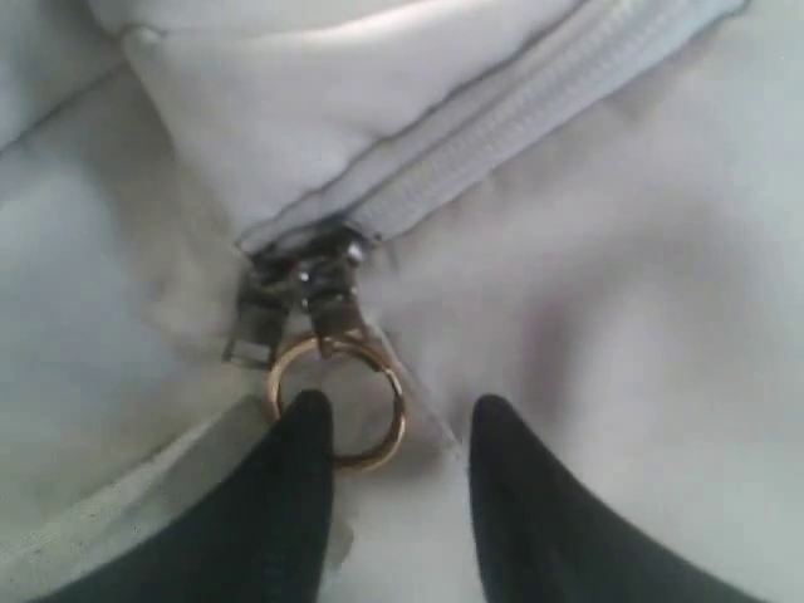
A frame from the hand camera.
Up/down to aim the gripper at the dark metal zipper pulls at (295, 294) (camera frame): Up.
required lateral move for the dark metal zipper pulls at (295, 294): Left.
the dark metal zipper pulls at (295, 294) z-depth: 0.14 m.
